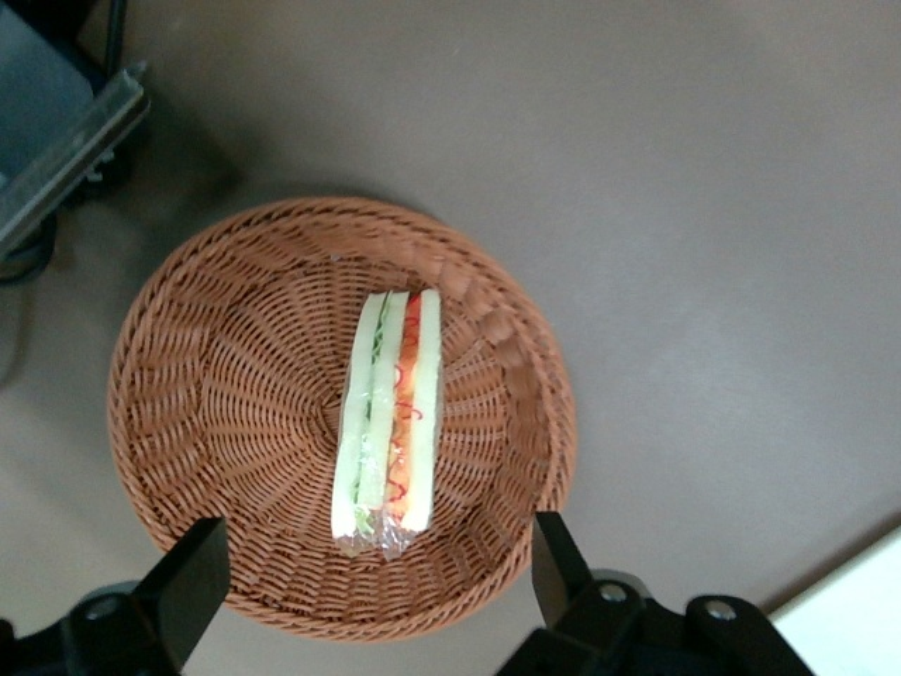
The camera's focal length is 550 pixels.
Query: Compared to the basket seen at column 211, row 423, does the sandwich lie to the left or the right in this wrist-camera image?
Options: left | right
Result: right
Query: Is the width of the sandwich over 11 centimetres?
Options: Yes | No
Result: No
